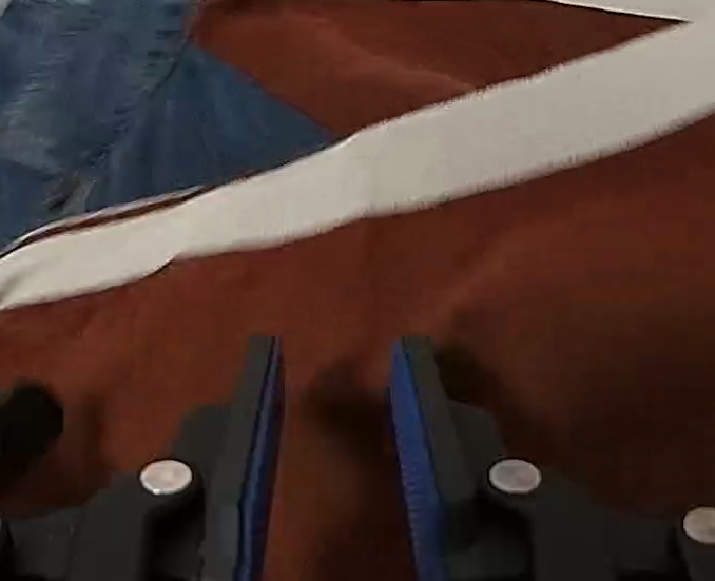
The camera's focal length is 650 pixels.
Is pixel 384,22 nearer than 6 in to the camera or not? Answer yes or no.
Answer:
No
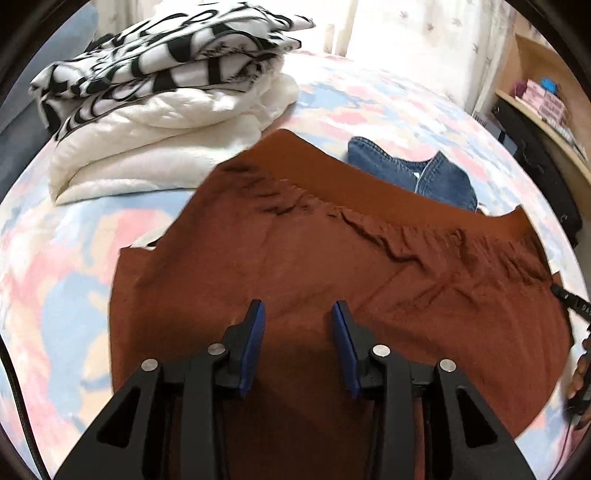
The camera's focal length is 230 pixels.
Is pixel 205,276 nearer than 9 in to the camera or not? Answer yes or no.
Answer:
Yes
